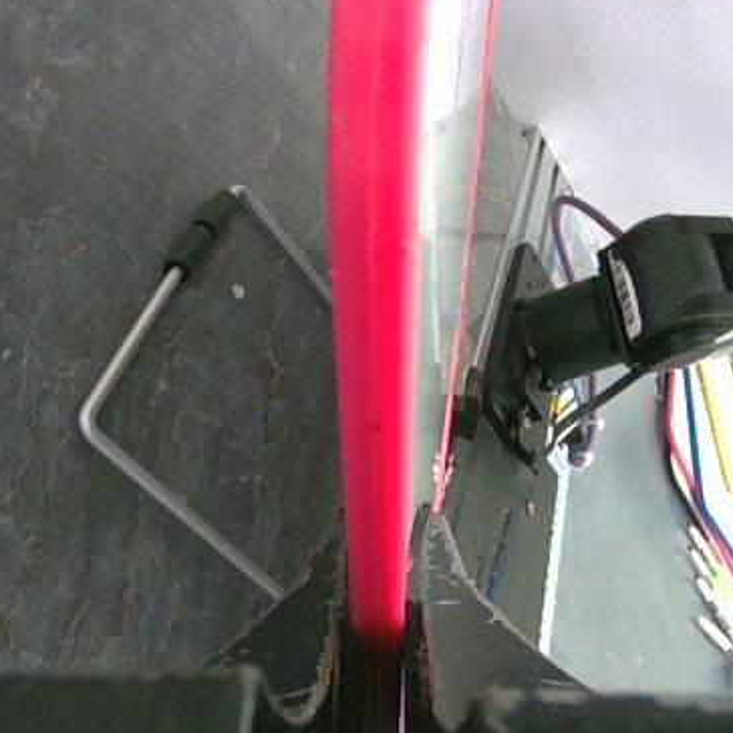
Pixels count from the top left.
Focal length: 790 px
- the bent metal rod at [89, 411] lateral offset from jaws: 9.2 centimeters to the left
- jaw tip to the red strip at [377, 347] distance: 9.0 centimeters
